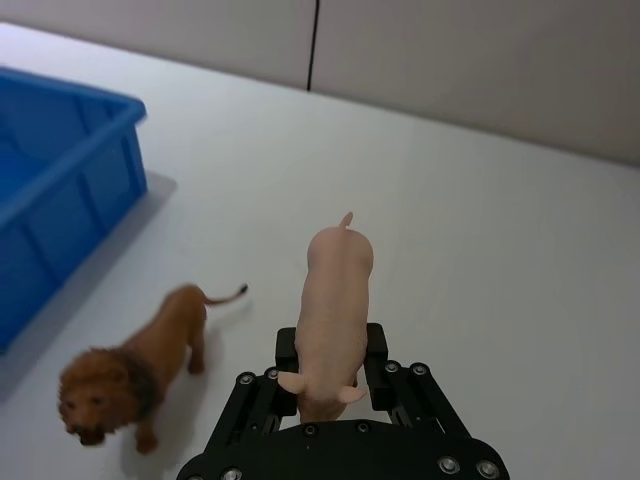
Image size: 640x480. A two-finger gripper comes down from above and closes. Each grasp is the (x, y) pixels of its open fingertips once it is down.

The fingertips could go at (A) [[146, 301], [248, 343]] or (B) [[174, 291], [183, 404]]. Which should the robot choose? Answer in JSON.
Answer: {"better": "A", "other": "slips"}

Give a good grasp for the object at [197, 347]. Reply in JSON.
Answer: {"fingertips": [[109, 338], [201, 382]]}

